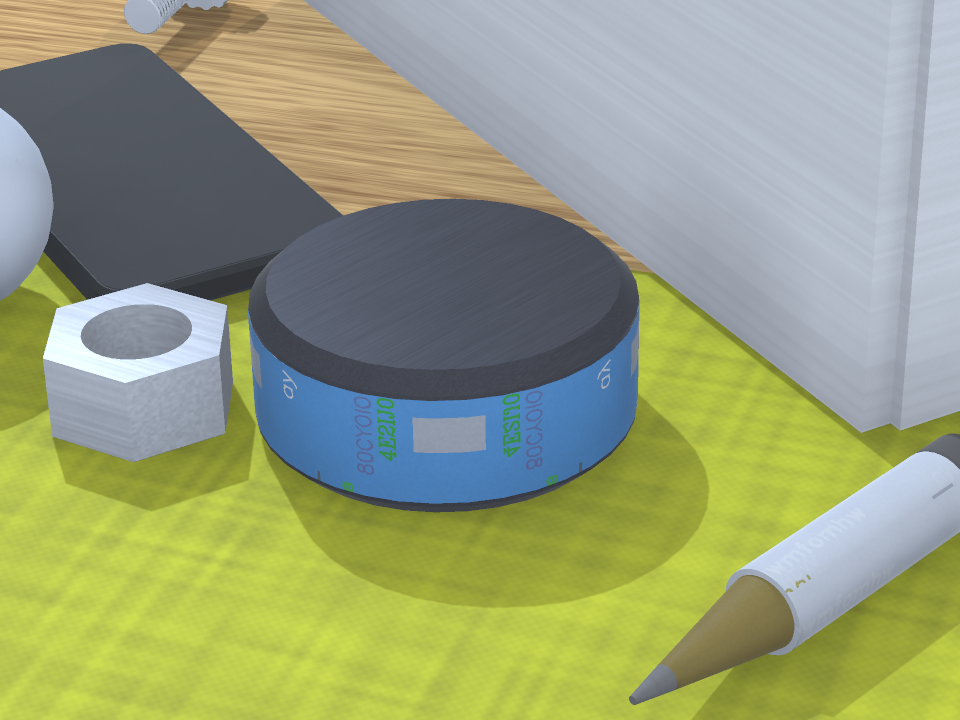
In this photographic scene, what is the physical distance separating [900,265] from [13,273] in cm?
20.6

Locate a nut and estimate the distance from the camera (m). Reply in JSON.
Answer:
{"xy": [139, 390], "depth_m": 0.543}

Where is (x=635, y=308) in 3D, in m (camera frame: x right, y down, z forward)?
(0.033, -0.011, 0.543)

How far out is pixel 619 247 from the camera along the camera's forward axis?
2.062 feet

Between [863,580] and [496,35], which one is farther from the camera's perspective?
[496,35]

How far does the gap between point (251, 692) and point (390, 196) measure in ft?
0.67

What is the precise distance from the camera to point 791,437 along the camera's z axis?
0.56 m

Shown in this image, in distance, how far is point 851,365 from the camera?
54.9 centimetres

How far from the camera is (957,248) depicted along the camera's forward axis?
0.54 meters

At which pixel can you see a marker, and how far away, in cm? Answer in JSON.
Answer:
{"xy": [821, 569], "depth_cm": 48.4}

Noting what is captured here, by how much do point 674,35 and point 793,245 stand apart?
5.9cm

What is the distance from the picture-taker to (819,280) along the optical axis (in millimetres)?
551

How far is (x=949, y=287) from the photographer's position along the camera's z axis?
0.54 metres

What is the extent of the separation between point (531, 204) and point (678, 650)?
20.5 cm

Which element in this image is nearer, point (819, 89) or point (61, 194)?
point (819, 89)

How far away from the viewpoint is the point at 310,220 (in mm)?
626

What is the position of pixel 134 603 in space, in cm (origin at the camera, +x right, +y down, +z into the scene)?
(-6.9, 4.9, 50.6)

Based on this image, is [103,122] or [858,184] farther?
[103,122]

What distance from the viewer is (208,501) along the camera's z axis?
53.7 centimetres
